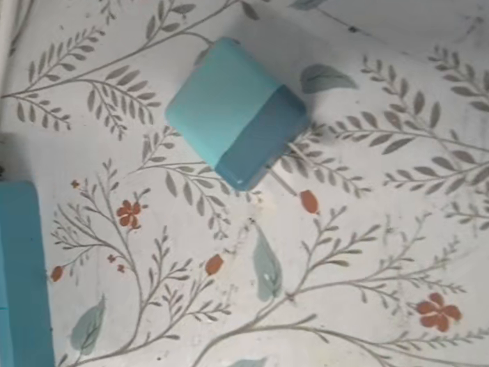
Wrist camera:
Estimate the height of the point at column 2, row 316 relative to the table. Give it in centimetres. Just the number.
3.0
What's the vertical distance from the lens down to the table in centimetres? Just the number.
20.6
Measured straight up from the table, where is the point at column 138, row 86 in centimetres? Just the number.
0.0
